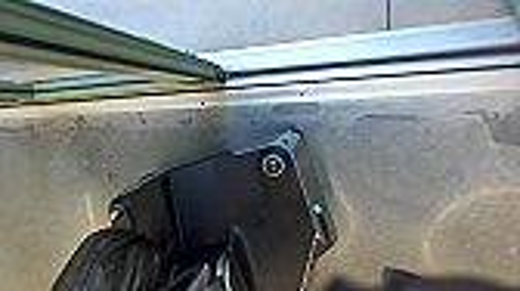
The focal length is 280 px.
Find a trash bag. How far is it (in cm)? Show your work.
Position in the image: (116, 264)
Endpoints: (69, 260), (162, 260)
Size in pixels = 162 - 69 = 93 px
Physical size ~ 21.1 cm
Distance from the camera = focal length * physical size / size in pixels = 280 * 21.1 / 93 = 63.5 cm
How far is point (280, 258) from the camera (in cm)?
71.8
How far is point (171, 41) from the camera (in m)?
1.05
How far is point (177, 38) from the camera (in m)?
1.04
